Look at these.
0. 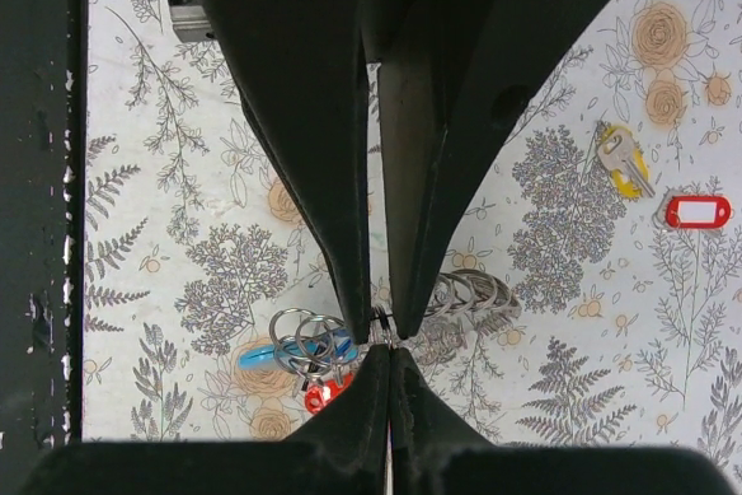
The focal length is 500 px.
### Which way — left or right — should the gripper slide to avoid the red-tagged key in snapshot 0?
left

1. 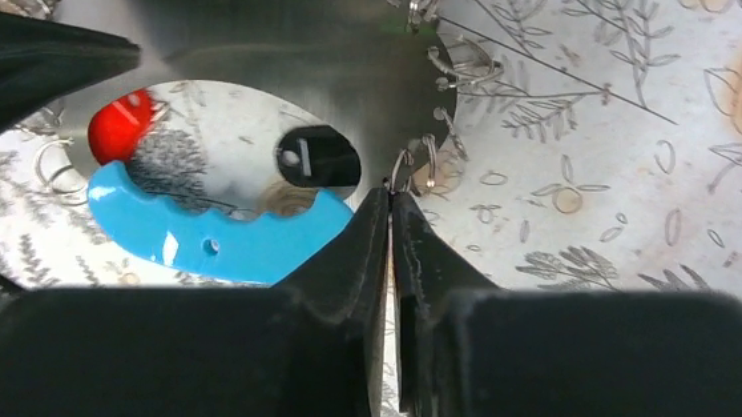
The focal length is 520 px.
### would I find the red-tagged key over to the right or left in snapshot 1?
left

